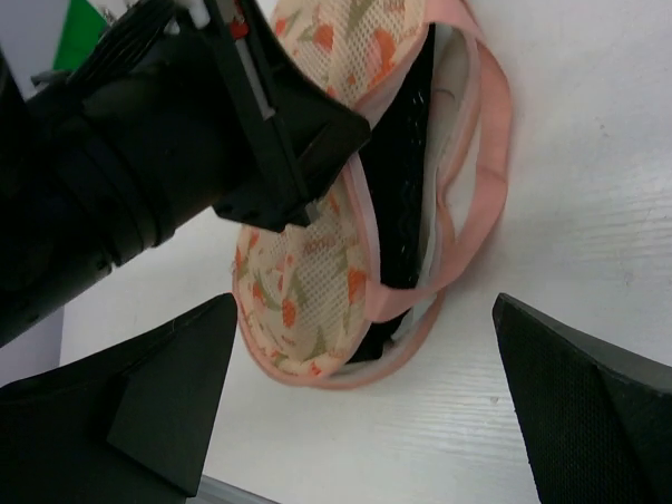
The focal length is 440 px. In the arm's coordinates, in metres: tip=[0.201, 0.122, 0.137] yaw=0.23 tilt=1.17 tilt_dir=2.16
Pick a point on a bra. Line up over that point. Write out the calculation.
Bra: at (403, 158)
Spot straight below the gripper: (510, 303)
Error right in the picture ≈ -0.055 m
Error up in the picture ≈ 0.091 m
Picture right, in the arm's axes = (cos(yaw), sin(yaw)) = (cos(0.23), sin(0.23)) = (0.974, 0.228)
Picture up, in the arm's axes = (-sin(yaw), cos(yaw)) = (-0.228, 0.974)
Move = error right * picture right + error up * picture up = -0.055 * (0.974, 0.228) + 0.091 * (-0.228, 0.974) = (-0.074, 0.076) m
New position = tip + move = (0.201, 0.122) + (-0.074, 0.076) = (0.127, 0.198) m
Distance to move = sqrt((-0.074)^2 + 0.076^2) = 0.106 m
Lined up before the move (within 0.02 m)? 0.106 >= 0.02, so no
